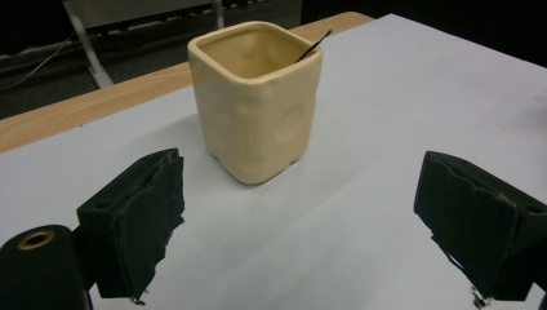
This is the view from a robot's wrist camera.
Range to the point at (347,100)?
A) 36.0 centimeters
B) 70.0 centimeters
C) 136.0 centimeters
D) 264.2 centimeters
A)
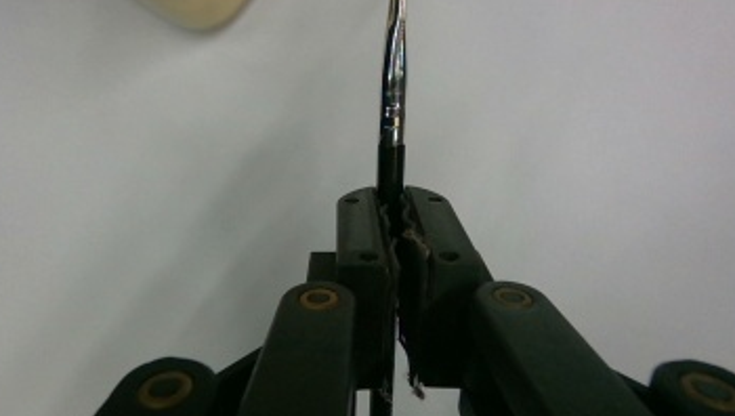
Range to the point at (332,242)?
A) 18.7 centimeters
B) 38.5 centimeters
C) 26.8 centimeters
A)
